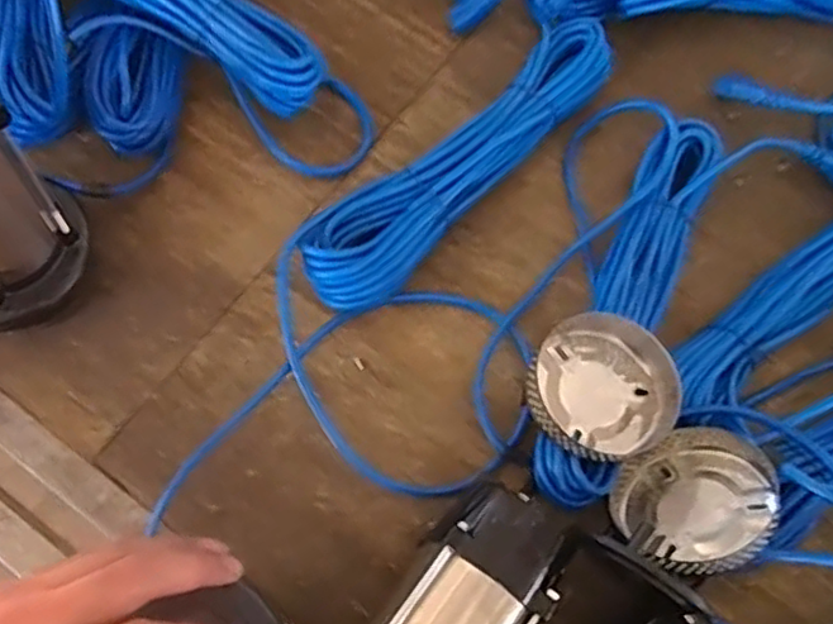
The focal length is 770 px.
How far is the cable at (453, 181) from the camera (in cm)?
66.5
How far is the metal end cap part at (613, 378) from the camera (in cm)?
56.7
